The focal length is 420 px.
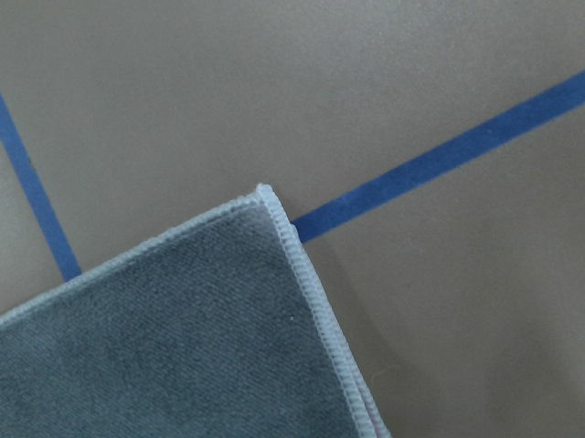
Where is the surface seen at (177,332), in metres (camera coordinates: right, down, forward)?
(-0.048, 0.048, 0.176)

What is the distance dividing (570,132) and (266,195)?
0.111 meters

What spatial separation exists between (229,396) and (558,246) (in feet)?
0.446

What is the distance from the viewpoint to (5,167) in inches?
7.99

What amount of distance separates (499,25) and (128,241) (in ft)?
0.562

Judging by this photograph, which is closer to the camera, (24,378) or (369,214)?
(369,214)

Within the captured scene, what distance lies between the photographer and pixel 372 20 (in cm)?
16.1

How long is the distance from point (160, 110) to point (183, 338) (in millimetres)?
98

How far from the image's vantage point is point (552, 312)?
0.486ft

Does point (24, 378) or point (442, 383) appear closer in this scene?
point (442, 383)

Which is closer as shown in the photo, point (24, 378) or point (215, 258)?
point (215, 258)

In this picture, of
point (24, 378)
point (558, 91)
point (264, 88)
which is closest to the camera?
point (558, 91)

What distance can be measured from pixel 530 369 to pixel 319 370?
0.248 ft

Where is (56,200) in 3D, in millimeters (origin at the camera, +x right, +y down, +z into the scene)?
(-110, -8, 196)

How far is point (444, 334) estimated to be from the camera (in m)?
0.157

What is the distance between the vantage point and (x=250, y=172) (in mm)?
173

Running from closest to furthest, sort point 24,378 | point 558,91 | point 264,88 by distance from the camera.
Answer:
point 558,91 < point 264,88 < point 24,378

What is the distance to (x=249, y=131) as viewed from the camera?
17.3cm

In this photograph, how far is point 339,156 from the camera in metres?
0.165

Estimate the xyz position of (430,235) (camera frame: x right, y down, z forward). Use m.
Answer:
(0.052, 0.007, 0.157)

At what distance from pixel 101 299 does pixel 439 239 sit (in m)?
0.143

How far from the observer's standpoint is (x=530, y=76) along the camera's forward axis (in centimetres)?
14.8

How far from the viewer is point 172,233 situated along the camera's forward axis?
176mm
